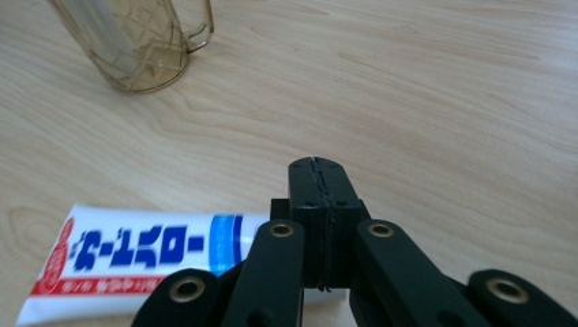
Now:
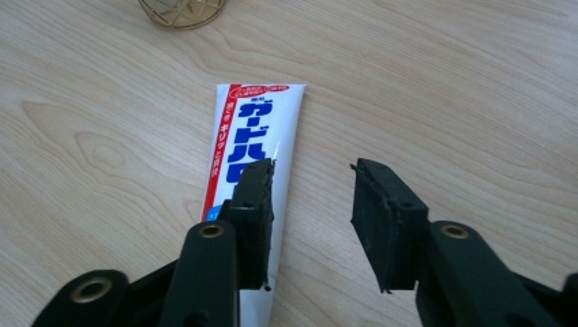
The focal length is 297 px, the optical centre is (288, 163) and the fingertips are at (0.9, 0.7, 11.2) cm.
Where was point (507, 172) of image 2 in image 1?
[498, 233]
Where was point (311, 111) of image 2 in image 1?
[270, 172]
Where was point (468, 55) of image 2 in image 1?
[439, 102]
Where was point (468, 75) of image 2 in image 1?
[441, 123]
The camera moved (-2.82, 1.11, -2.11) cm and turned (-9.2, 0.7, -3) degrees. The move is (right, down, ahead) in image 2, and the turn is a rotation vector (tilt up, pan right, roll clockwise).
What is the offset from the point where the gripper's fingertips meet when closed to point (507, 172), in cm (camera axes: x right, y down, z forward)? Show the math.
In image 1: (498, 233)
Lens distortion: small
Without the rotation = (498, 233) rotated by (9.2, -0.7, 3) degrees = (484, 194)
Shift in x = 484 - 507 = -23 px
Pixels from centre = 484 - 288 = 196 px
Depth = (focal length * move right - pixels from centre * move ahead) / shift = (297 * (-2.82) - 196 * (-2.11)) / (-23) = (-837.54 - (-413.56)) / (-23) = -423.98 / (-23) = 18.4 cm
Right of the camera = (x - centre x) * depth / focal length = (507 - 288) * 18.4 / 297 = 13.6 cm
Down from the camera = (y - centre y) * depth / focal length = (172 - 163) * 18.4 / 297 = 0.6 cm
From the fingertips = (right, down, depth) - fingertips = (13.6, 0.6, 18.4) - (0.9, 0.7, 11.2) = (12.7, -0.1, 7.2) cm
Would closing now pinch that exact spot? no
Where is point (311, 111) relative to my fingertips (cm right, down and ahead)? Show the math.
In image 1: (270, 172)
Lens distortion: small
Without the rotation = (270, 172) rotated by (9.2, -0.7, 3) degrees = (267, 123)
Shift in x = 267 - 311 = -44 px
Pixels from centre = 267 - 288 = -21 px
Depth = (focal length * move right - pixels from centre * move ahead) / shift = (297 * (-2.82) - (-21) * (-2.11)) / (-44) = (-837.54 - 44.31) / (-44) = -881.85 / (-44) = 20.0 cm
Right of the camera = (x - centre x) * depth / focal length = (311 - 288) * 20.0 / 297 = 1.5 cm
Down from the camera = (y - centre y) * depth / focal length = (111 - 163) * 20.0 / 297 = -3.5 cm
From the fingertips = (right, down, depth) - fingertips = (1.5, -3.5, 20.0) - (0.9, 0.7, 11.2) = (0.6, -4.2, 8.8) cm
Would closing now pinch that exact spot? no
